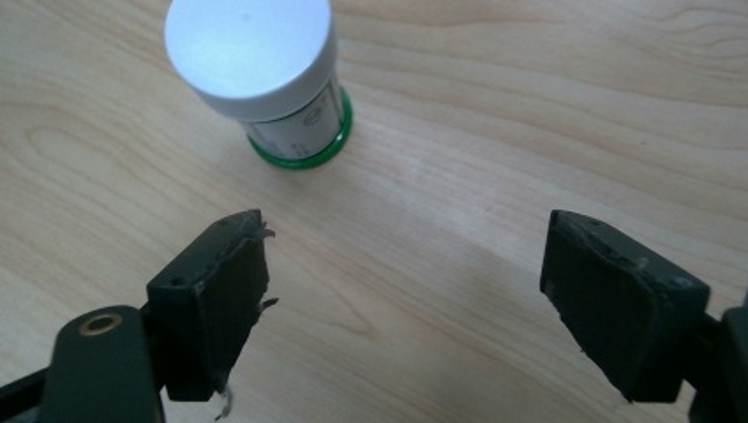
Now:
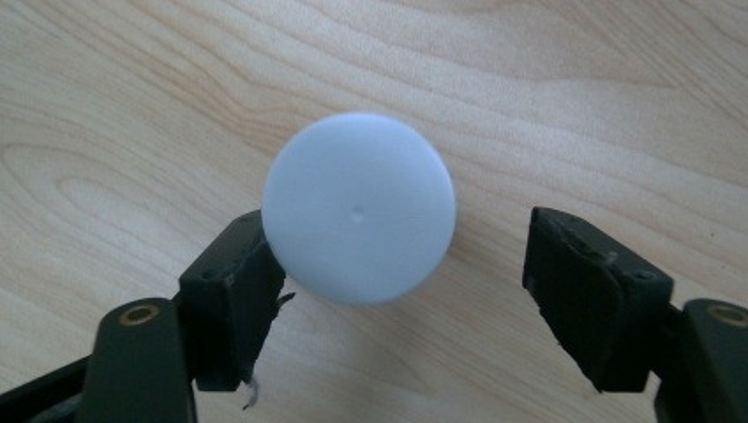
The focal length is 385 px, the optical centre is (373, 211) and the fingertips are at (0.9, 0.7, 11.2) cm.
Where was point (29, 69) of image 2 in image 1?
[30, 47]
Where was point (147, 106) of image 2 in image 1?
[118, 67]
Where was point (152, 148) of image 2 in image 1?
[116, 100]
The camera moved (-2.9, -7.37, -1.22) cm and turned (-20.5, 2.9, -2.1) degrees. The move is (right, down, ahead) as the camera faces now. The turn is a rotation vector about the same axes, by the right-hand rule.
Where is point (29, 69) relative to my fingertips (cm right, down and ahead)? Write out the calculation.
In image 1: (30, 47)
Lens distortion: small
With the camera's turn undone = (30, 47) rotated by (20.5, -2.9, 2.1) degrees = (-104, -193)
Shift in y = -193 - 69 = -262 px
Pixels from centre = -193 - 211 = -404 px
Depth = (focal length * move down - pixels from centre * move ahead) / shift = (385 * (-7.37) - (-404) * (-1.22)) / (-262) = (-2837.45 - 492.88) / (-262) = -3330.33 / (-262) = 12.7 cm
Right of the camera ≈ -11.5 cm
Down from the camera ≈ -4.7 cm
Offset = (right, down, depth) - fingertips = (-11.5, -4.7, 12.7) - (0.9, 0.7, 11.2) = (-12.4, -5.4, 1.5) cm
Would closing now pinch that exact spot? no
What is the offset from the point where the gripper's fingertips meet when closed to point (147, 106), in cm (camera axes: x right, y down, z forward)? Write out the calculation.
In image 1: (118, 67)
Lens distortion: small
With the camera's turn undone = (118, 67) rotated by (20.5, -2.9, 2.1) degrees = (28, -149)
Shift in y = -149 - 106 = -255 px
Pixels from centre = -149 - 211 = -360 px
Depth = (focal length * move down - pixels from centre * move ahead) / shift = (385 * (-7.37) - (-360) * (-1.22)) / (-255) = (-2837.45 - 439.2) / (-255) = -3276.65 / (-255) = 12.8 cm
Right of the camera = (x - centre x) * depth / focal length = (147 - 373) * 12.8 / 385 = -7.5 cm
Down from the camera = (y - centre y) * depth / focal length = (106 - 211) * 12.8 / 385 = -3.5 cm
Offset = (right, down, depth) - fingertips = (-7.5, -3.5, 12.8) - (0.9, 0.7, 11.2) = (-8.4, -4.2, 1.6) cm
Would closing now pinch that exact spot? no
